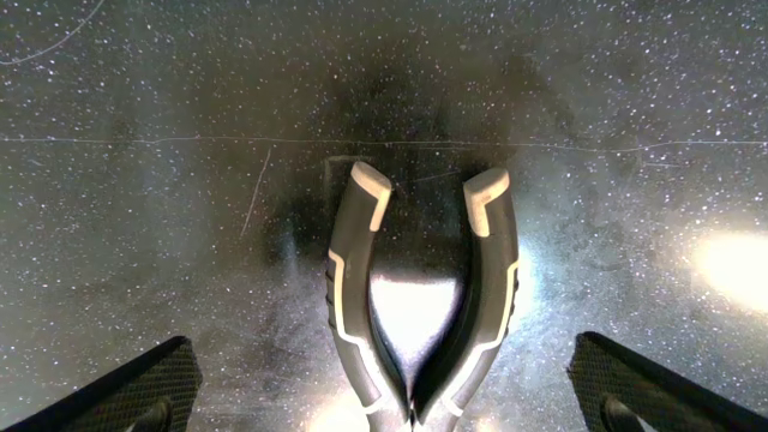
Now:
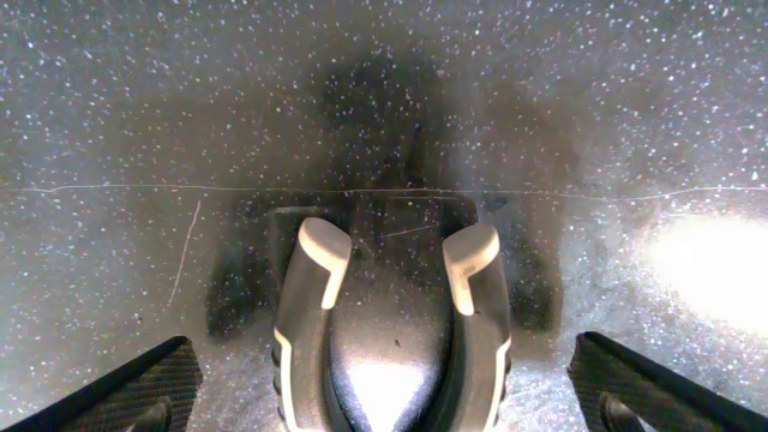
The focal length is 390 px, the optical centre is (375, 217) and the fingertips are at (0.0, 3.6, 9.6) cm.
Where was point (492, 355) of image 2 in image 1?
[504, 270]
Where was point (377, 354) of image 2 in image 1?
[408, 281]
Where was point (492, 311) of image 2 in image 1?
[504, 234]
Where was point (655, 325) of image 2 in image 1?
[639, 260]
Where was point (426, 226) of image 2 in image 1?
[450, 172]
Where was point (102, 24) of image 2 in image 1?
[203, 10]
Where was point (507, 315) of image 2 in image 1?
[515, 239]
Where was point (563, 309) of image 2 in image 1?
[562, 244]
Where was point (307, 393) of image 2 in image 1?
[355, 302]
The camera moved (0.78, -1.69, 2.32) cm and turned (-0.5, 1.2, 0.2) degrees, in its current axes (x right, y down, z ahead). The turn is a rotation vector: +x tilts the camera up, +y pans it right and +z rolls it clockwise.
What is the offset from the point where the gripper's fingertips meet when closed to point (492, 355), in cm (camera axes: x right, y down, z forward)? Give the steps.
In image 1: (504, 270)
Lens distortion: small
With the camera's turn undone = (504, 270) rotated by (0.5, -1.2, -0.2) degrees = (495, 266)
Shift in y = 266 - 355 = -89 px
Pixels from centre = 266 - 217 = 49 px
Depth = (focal length × move down - pixels from centre × move ahead) / shift = (390 × (-1.69) - 49 × 2.32) / (-89) = (-659.1 - 113.68) / (-89) = -772.78 / (-89) = 8.7 cm
Right of the camera = (x - centre x) × depth / focal length = (492 - 375) × 8.7 / 390 = 2.6 cm
Down from the camera = (y - centre y) × depth / focal length = (355 - 217) × 8.7 / 390 = 3.1 cm
From the fingertips = (right, down, depth) - fingertips = (2.6, 3.1, 8.7) - (0.0, 3.6, 9.6) = (2.6, -0.5, -0.9) cm
Between the fingers? maybe
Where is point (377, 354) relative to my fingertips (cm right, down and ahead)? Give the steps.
In image 1: (408, 281)
Lens distortion: small
With the camera's turn undone = (408, 281) rotated by (0.5, -1.2, -0.2) degrees = (400, 277)
Shift in y = 277 - 354 = -77 px
Pixels from centre = 277 - 217 = 60 px
Depth = (focal length × move down - pixels from centre × move ahead) / shift = (390 × (-1.69) - 60 × 2.32) / (-77) = (-659.1 - 139.2) / (-77) = -798.3 / (-77) = 10.4 cm
Right of the camera = (x - centre x) × depth / focal length = (377 - 375) × 10.4 / 390 = 0.1 cm
Down from the camera = (y - centre y) × depth / focal length = (354 - 217) × 10.4 / 390 = 3.7 cm
From the fingertips = (right, down, depth) - fingertips = (0.1, 3.7, 10.4) - (0.0, 3.6, 9.6) = (0.1, 0.1, 0.8) cm
Between the fingers? maybe
